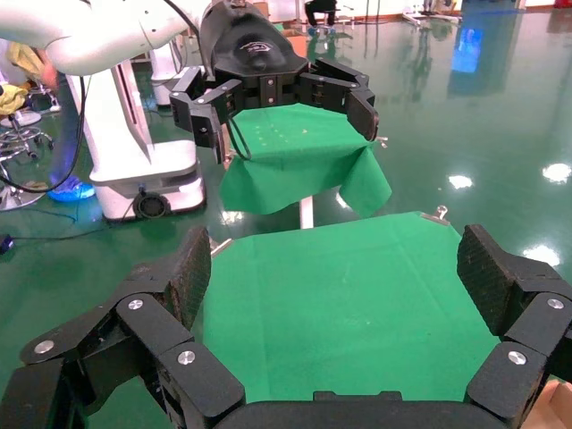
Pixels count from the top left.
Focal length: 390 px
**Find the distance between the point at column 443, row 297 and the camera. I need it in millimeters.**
~724 millimeters

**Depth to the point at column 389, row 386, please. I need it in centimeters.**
~58.5 centimeters

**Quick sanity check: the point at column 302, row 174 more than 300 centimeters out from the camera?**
no

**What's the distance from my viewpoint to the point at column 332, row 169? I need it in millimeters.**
~1425 millimeters

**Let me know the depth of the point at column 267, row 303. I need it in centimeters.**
~74.4 centimeters

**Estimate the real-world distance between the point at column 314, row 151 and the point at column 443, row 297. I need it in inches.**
~29.6 inches

